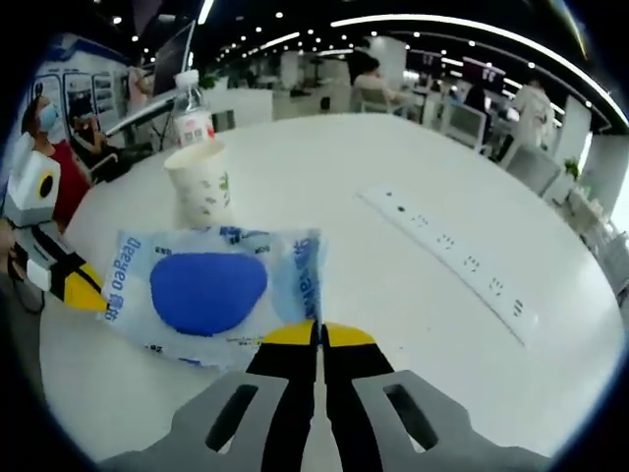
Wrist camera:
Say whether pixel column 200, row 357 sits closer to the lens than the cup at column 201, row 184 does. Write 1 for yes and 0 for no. 1
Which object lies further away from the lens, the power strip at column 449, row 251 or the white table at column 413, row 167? white table
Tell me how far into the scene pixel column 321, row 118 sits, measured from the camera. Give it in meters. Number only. 0.598
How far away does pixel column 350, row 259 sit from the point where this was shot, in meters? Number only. 0.187
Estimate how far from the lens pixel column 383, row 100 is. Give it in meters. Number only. 2.082
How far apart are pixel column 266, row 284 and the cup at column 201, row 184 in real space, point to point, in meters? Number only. 0.114
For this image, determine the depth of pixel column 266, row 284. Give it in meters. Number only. 0.153
